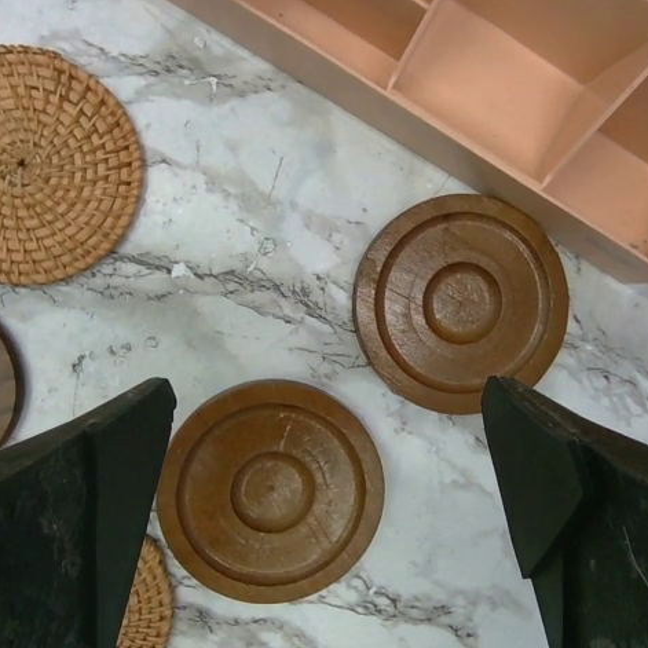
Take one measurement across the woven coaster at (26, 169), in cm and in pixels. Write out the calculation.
Real span ≈ 10.7 cm
Edges: (26, 47), (26, 284)
Span in the image = 284 − 47 = 237 px
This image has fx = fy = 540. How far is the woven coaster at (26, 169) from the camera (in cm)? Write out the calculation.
Depth = focal length × real span / span in the image = 540 × 10.7 / 237 = 24.4 cm
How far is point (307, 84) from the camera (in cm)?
26.2
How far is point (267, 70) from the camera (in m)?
0.26
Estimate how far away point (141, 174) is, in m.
0.25
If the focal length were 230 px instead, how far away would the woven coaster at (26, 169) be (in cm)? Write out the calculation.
Depth = focal length × real span / span in the image = 230 × 10.7 / 237 = 10.4 cm
